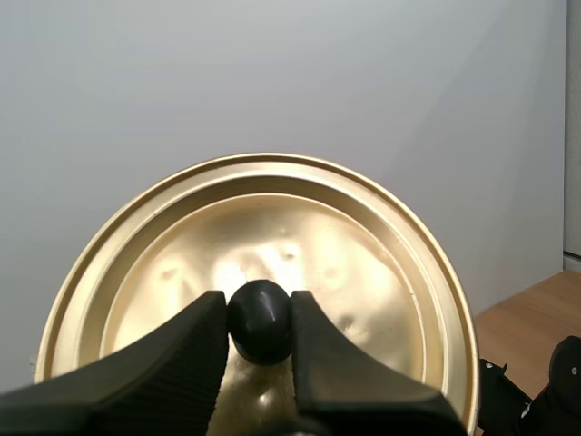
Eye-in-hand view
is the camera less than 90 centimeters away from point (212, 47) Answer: Yes
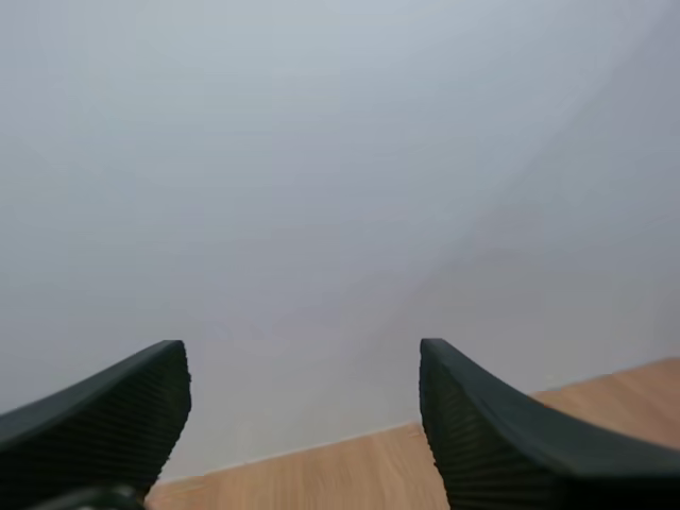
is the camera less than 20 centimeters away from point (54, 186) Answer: No
